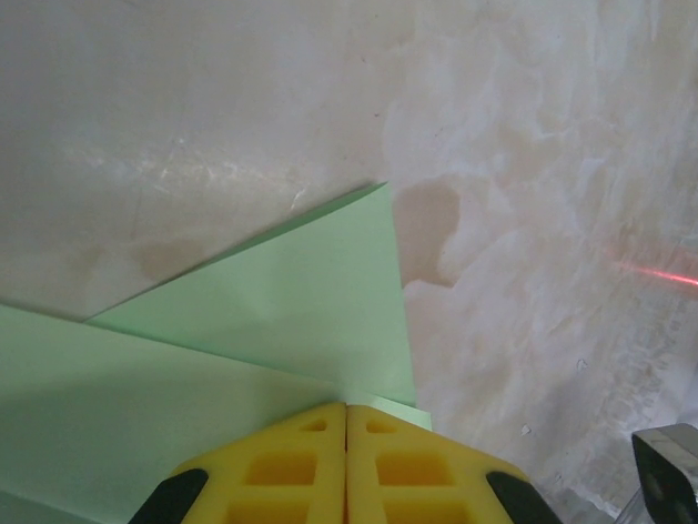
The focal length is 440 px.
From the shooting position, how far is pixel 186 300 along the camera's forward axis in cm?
6.7

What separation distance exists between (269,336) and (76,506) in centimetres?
3.8

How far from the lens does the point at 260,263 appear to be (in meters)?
0.07

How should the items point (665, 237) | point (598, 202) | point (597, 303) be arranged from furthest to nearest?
point (665, 237) > point (597, 303) > point (598, 202)

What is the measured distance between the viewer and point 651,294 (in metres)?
0.28

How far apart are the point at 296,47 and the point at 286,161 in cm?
1.8

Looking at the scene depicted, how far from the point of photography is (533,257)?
0.14m

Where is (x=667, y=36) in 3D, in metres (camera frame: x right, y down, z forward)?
(0.126, -0.090, 0.174)

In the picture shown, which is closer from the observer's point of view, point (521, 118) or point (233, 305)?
point (233, 305)

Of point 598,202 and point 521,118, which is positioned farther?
point 598,202

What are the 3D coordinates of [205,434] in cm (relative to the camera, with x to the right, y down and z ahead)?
(-2.5, 3.0, 7.5)

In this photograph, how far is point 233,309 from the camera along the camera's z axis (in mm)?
73

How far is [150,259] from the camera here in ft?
0.20

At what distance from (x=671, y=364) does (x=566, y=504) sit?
0.729 feet

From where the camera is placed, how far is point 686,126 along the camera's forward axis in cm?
22.7

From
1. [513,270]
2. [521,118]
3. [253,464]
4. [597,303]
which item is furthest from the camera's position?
[597,303]

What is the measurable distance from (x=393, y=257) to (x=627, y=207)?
0.15m

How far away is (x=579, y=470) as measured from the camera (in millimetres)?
269

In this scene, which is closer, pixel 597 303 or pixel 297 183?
pixel 297 183

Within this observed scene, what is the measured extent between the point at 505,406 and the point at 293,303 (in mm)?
116

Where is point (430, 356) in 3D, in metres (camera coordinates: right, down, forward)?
(0.022, 0.026, 0.118)

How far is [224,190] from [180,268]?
13 millimetres

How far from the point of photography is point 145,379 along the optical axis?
6.5 centimetres
